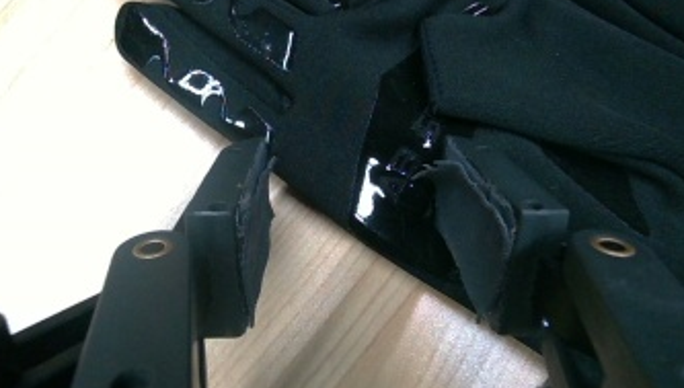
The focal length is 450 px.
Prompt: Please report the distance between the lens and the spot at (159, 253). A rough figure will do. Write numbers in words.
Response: seven centimetres

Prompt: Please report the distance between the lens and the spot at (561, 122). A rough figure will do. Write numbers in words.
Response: eleven centimetres

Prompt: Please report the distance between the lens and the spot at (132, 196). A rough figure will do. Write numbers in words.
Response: eleven centimetres

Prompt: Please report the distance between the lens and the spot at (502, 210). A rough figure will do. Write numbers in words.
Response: seven centimetres

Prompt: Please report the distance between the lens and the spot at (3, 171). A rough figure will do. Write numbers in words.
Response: eleven centimetres

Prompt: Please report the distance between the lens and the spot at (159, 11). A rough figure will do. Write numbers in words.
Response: eleven centimetres

